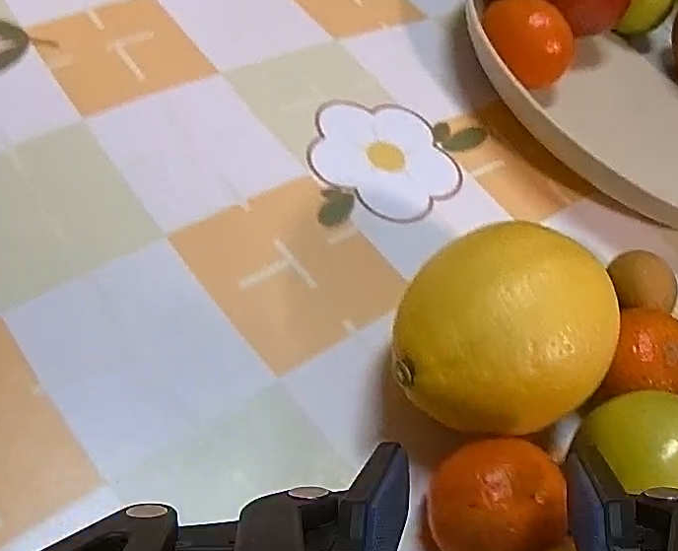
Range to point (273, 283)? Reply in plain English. Around 0.216 m.
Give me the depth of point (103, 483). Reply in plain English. Estimated at 0.170 m.
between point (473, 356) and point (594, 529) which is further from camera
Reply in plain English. Probably point (473, 356).
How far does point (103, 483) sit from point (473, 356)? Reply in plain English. roughly 0.095 m
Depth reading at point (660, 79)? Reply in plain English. Approximately 0.339 m.
